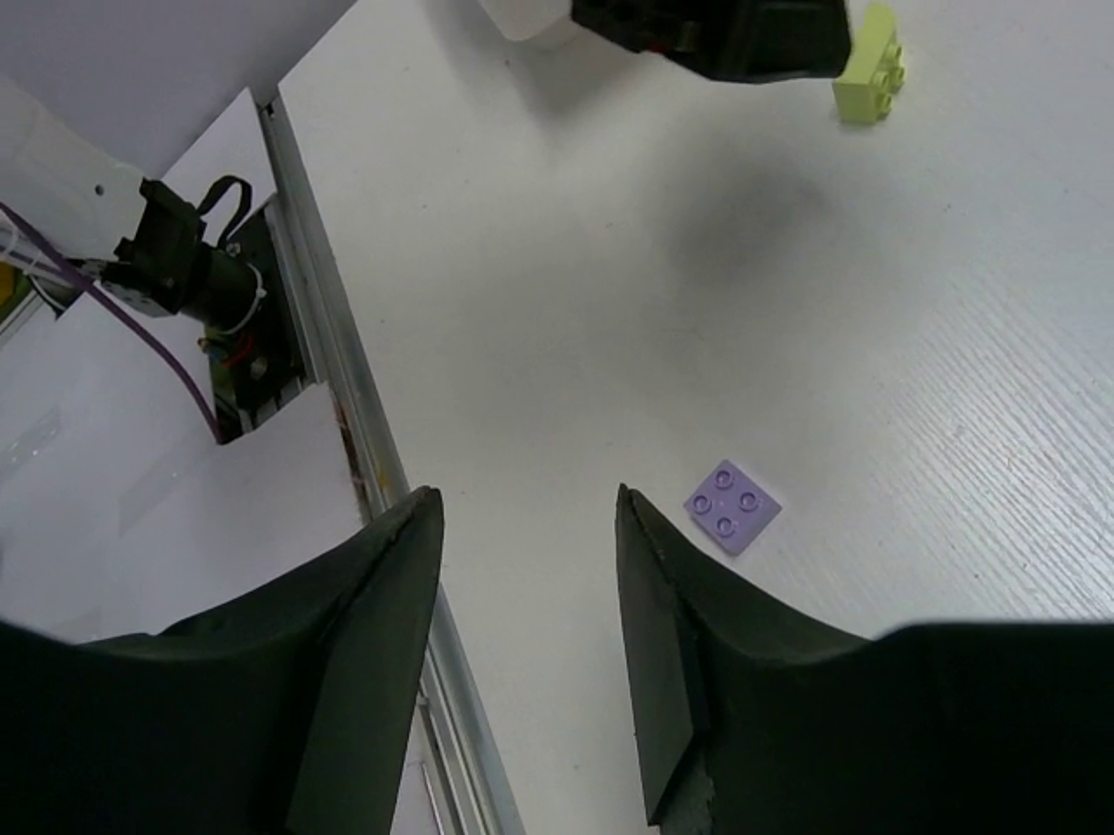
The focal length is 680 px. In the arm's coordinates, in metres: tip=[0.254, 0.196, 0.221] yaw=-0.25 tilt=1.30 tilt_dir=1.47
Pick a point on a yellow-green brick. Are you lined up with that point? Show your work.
Yellow-green brick: pixel (864, 91)
Where the gripper would land if it went straight down: (758, 608)
Gap right in the image ~ 0.086 m
Gap up in the image ~ 0.245 m
Image right, in the arm's axes = (cos(yaw), sin(yaw)) = (cos(-0.25), sin(-0.25)) = (0.969, -0.247)
Image up, in the arm's axes = (-sin(yaw), cos(yaw)) = (0.247, 0.969)
Move = gap right * image right + gap up * image up = 0.086 * (0.969, -0.247) + 0.245 * (0.247, 0.969) = (0.144, 0.216) m
Goal = tip + move = (0.254, 0.196) + (0.144, 0.216) = (0.398, 0.412) m
Distance to move = sqrt(0.144**2 + 0.216**2) = 0.260 m
Lined up (within 0.02 m)? 0.260 >= 0.02, so no
